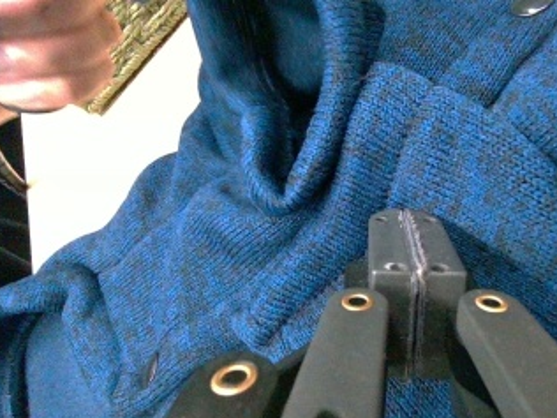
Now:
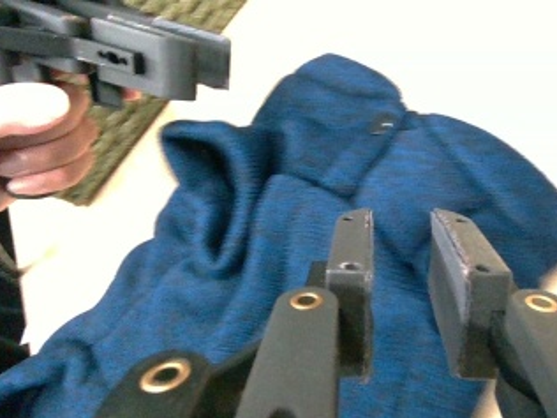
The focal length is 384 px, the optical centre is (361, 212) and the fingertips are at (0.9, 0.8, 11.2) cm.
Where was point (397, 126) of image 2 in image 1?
out of view
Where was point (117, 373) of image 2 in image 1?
[126, 314]
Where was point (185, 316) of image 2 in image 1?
[218, 253]
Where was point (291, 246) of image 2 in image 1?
[400, 174]
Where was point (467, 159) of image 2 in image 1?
out of view
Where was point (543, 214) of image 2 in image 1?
out of view
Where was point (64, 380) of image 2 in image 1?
[63, 310]
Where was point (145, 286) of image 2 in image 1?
[166, 208]
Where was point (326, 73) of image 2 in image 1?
out of view
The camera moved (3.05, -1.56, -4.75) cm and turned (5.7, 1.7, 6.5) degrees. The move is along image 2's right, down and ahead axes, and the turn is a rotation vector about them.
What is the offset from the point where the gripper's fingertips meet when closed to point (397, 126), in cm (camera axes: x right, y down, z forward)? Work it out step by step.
Same point in image 1: out of view, so can't triangulate
Depth by eye ≈ 16.0 cm
Right of the camera = (x - centre x) * depth / focal length = (397 - 361) * 16.0 / 384 = 1.5 cm
Down from the camera = (y - centre y) * depth / focal length = (126 - 212) * 16.0 / 384 = -3.6 cm
From the fingertips = (right, down, depth) - fingertips = (1.5, -3.6, 16.0) - (0.9, 0.8, 11.2) = (0.6, -4.4, 4.8) cm
Would closing now pinch that exact spot? no
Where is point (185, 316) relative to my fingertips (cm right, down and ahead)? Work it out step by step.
Same point in image 1: (218, 253)
Lens distortion: small
Corrected for the turn = (218, 253) rotated by (-5.7, -1.7, -6.5) degrees = (210, 310)
Shift in x = 210 - 185 = 25 px
Pixels from centre = 210 - 361 = -151 px
Depth = (focal length * move right - pixels from centre * move ahead) / shift = (384 * 3.05 - (-151) * (-4.75)) / 25 = (1171.2 - 717.25) / 25 = 453.95 / 25 = 18.2 cm
Right of the camera = (x - centre x) * depth / focal length = (185 - 361) * 18.2 / 384 = -8.3 cm
Down from the camera = (y - centre y) * depth / focal length = (316 - 212) * 18.2 / 384 = 4.9 cm
From the fingertips = (right, down, depth) - fingertips = (-8.3, 4.9, 18.2) - (0.9, 0.8, 11.2) = (-9.2, 4.1, 7.0) cm
Would closing now pinch that exact spot? no
